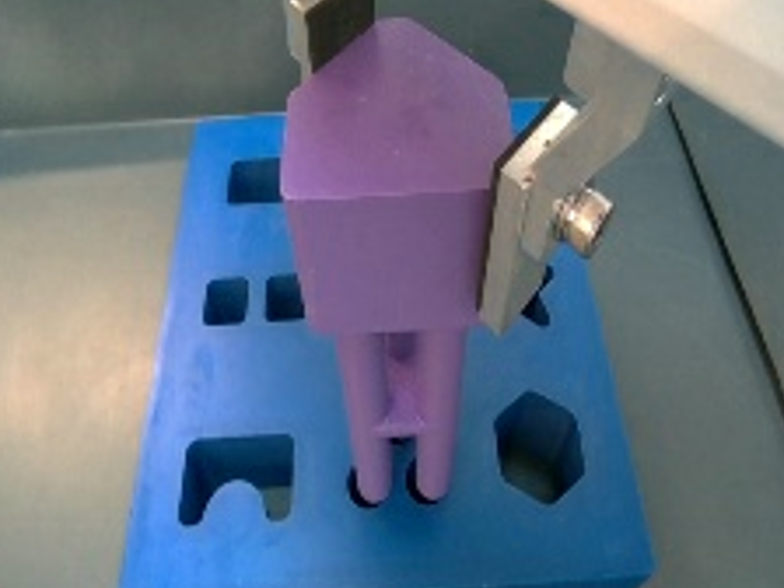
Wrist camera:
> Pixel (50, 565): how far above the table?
0.0 centimeters
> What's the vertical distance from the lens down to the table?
28.4 centimeters
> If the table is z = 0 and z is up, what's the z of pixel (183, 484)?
4.8 centimeters
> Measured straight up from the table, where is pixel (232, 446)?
4.3 centimeters
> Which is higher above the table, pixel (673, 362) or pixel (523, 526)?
pixel (523, 526)
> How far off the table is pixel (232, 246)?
5.0 centimeters
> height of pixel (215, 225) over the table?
5.0 centimeters
